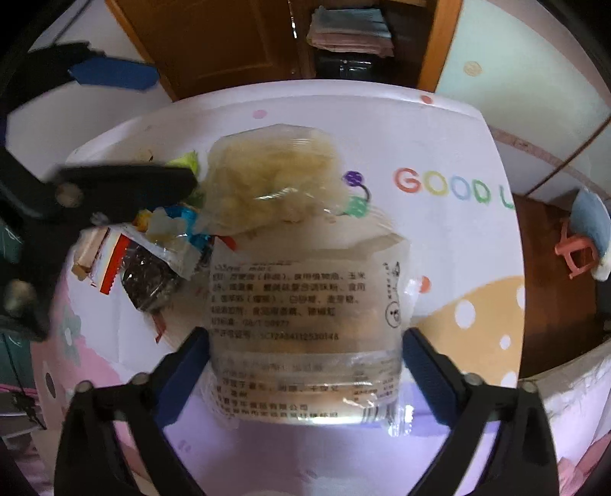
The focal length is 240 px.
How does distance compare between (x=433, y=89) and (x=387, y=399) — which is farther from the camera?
(x=433, y=89)

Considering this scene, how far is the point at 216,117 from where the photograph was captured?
0.176 metres

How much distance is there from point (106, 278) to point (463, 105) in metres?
0.342

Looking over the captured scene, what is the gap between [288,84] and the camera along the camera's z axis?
0.579ft

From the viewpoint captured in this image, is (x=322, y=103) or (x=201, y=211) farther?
(x=322, y=103)

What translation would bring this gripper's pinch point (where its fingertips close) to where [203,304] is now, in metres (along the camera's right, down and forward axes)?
(-0.067, -0.010, 0.010)

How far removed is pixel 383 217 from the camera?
0.457 feet

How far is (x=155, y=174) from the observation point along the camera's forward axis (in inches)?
2.66

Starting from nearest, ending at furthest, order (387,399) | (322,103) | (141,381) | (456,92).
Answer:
(141,381)
(387,399)
(322,103)
(456,92)

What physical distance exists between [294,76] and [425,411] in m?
1.343

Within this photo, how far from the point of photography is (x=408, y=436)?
108 mm

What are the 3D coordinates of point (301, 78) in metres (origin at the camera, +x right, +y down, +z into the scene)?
(-0.027, -0.959, 0.933)

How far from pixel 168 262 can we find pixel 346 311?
0.346 ft

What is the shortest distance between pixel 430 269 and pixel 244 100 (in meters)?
0.214

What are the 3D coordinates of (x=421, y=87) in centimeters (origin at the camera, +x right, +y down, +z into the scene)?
(29.4, -44.8, 41.8)

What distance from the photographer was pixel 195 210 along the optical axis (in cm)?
12.6

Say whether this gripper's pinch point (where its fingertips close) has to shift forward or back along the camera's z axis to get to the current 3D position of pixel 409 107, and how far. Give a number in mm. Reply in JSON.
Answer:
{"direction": "forward", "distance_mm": 29}

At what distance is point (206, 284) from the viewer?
0.142 meters

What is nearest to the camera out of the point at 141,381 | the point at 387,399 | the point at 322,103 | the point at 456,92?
the point at 141,381

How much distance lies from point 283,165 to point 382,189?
0.069 m

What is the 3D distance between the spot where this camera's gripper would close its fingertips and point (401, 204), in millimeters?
97

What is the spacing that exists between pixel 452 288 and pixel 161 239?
7.13 inches

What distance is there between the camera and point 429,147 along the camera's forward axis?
147 millimetres

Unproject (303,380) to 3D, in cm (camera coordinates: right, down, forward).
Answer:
(-0.1, 4.9, 8.8)

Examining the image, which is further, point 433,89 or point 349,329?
point 433,89

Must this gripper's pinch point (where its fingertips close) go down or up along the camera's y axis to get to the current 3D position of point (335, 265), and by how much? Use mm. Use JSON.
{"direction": "up", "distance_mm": 35}

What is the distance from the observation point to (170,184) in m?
0.076
